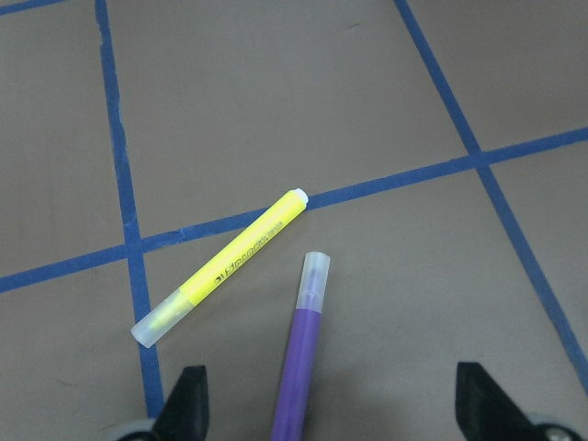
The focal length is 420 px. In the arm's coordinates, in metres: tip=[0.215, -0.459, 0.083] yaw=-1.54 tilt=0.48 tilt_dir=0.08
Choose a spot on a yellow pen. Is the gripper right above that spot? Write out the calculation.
Yellow pen: pixel (230, 259)
Spot straight below the gripper: (323, 378)
Offset right in the image ~ -0.054 m
Offset up in the image ~ 0.067 m
Image right, in the arm's axes = (cos(yaw), sin(yaw)) = (cos(-1.54), sin(-1.54)) = (0.031, -1.000)
Image up, in the arm's axes = (-sin(yaw), cos(yaw)) = (1.000, 0.031)
Move = offset right * image right + offset up * image up = -0.054 * (0.031, -1.000) + 0.067 * (1.000, 0.031) = (0.065, 0.056) m
New position = tip + move = (0.215, -0.459) + (0.065, 0.056) = (0.280, -0.403) m
Distance to move = sqrt(0.065**2 + 0.056**2) = 0.086 m
Lined up (within 0.02 m)? 0.086 >= 0.02, so no
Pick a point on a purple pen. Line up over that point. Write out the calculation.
Purple pen: pixel (290, 409)
Spot straight below the gripper: (323, 378)
Offset right in the image ~ -0.018 m
Offset up in the image ~ -0.015 m
Image right, in the arm's axes = (cos(yaw), sin(yaw)) = (cos(-1.54), sin(-1.54)) = (0.031, -1.000)
Image up, in the arm's axes = (-sin(yaw), cos(yaw)) = (1.000, 0.031)
Move = offset right * image right + offset up * image up = -0.018 * (0.031, -1.000) + (-0.015) * (1.000, 0.031) = (-0.016, 0.018) m
New position = tip + move = (0.215, -0.459) + (-0.016, 0.018) = (0.199, -0.441) m
Distance to move = sqrt((-0.016)**2 + 0.018**2) = 0.024 m
Lined up before the move (within 0.02 m)? 0.024 >= 0.02, so no
